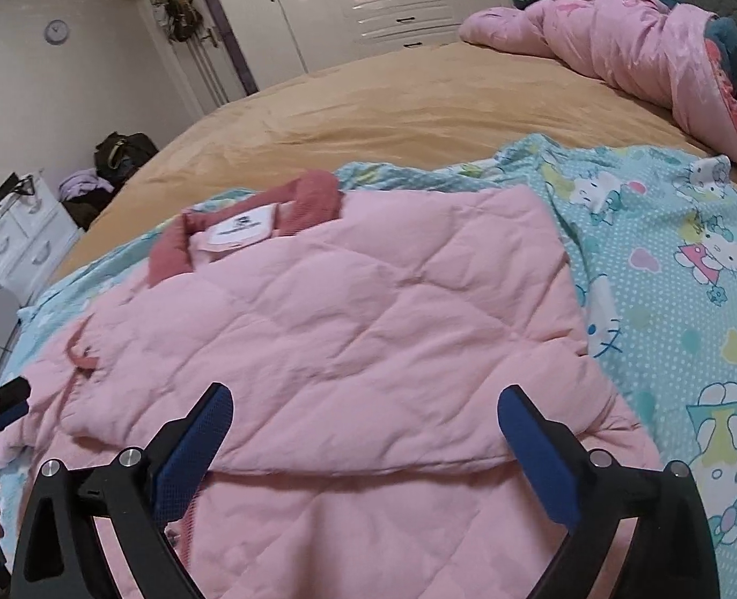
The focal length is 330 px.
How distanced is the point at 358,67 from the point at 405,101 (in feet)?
2.22

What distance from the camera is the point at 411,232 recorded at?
211 mm

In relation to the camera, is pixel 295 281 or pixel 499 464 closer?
pixel 499 464

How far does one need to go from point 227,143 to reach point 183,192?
0.27 m

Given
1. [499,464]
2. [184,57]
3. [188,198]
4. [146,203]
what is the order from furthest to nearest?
[184,57] → [146,203] → [188,198] → [499,464]

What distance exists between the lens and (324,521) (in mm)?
134

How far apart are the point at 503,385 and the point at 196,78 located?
3.42 metres

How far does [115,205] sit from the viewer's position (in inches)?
29.21

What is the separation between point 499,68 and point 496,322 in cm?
86.1

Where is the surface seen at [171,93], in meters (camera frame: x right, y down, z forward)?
(-1.884, -1.972, 2.268)

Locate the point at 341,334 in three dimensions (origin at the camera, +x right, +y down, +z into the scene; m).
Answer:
(-0.015, 0.019, 0.177)

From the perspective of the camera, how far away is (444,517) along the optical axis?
12.2cm

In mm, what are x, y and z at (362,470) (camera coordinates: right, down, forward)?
(-3, 78, 135)

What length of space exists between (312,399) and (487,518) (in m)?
0.10

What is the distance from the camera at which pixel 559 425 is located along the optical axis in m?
0.08

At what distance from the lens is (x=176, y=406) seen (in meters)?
0.17

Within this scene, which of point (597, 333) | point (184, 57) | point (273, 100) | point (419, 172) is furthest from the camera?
point (184, 57)

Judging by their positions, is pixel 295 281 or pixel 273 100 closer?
pixel 295 281

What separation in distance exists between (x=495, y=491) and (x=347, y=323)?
116 mm

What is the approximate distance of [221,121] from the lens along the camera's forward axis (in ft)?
3.40

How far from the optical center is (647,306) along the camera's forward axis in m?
0.18

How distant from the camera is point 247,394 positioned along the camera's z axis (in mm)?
165

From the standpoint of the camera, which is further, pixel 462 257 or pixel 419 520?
pixel 462 257
